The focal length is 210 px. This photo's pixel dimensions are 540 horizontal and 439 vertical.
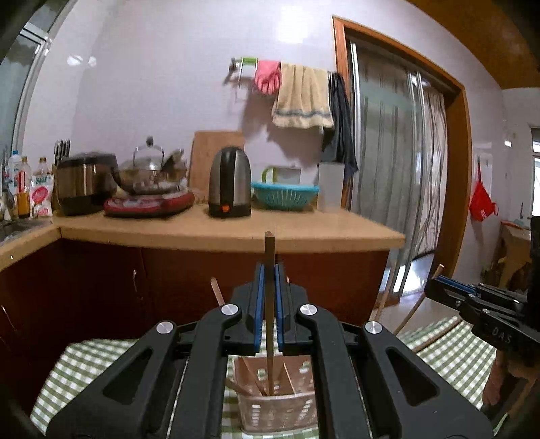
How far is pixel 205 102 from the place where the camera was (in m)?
0.915

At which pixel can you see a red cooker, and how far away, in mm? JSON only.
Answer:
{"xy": [150, 206], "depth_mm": 564}

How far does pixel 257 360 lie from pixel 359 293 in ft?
1.663

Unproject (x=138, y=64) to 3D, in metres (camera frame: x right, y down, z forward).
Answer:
(-0.778, -0.909, 0.788)

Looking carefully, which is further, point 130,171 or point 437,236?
point 437,236

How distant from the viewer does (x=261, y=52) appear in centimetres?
88.0

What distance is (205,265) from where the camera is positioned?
1.662 ft

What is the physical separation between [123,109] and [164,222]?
2.825ft

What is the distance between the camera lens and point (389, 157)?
1369 millimetres

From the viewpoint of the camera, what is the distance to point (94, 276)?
47.0 centimetres

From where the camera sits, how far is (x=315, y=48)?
2.950 ft

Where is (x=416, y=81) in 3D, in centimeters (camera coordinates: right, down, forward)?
(120.3, -111.3, 110.2)

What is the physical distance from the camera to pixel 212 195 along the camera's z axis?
64.3cm

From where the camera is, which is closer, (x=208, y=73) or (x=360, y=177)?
(x=208, y=73)

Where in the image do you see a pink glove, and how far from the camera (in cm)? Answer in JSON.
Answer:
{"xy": [267, 75], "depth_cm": 80.7}

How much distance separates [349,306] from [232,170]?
56.9 cm

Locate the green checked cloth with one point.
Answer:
(77, 365)

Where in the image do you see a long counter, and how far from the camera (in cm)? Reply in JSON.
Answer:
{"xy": [236, 232], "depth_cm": 51.9}

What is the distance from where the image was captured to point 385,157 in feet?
4.484

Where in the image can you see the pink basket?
(277, 416)

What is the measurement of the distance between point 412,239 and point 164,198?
168.8 centimetres

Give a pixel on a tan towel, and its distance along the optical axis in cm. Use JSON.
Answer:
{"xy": [302, 96], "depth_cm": 88.0}

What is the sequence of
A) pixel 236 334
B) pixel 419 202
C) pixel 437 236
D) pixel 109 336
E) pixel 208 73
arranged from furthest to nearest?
pixel 437 236 → pixel 419 202 → pixel 208 73 → pixel 109 336 → pixel 236 334
